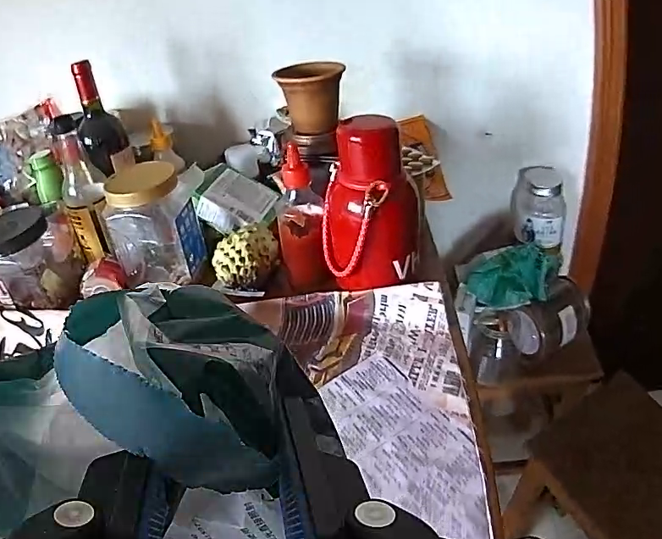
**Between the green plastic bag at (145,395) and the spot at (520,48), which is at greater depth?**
The spot at (520,48), I'd say.

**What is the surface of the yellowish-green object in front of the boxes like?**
Bumpy, with dark spots

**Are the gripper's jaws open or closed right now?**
The gripper is open, with a gap between its two jaws.

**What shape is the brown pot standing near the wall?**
Round, tapering toward the base

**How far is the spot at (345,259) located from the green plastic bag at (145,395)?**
Just about 463 mm.

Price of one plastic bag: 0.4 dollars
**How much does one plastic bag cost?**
0.4 dollars

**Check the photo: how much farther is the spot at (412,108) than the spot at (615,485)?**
179 mm, approximately.

